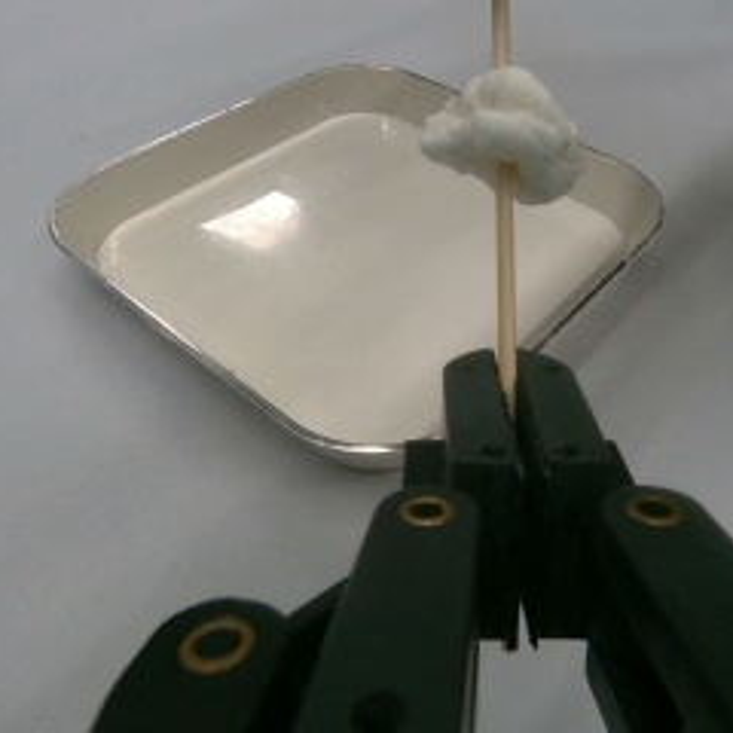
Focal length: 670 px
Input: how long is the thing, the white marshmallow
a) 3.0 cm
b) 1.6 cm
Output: a
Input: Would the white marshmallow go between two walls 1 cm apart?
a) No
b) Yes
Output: a
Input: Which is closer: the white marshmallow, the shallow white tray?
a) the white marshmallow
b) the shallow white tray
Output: a
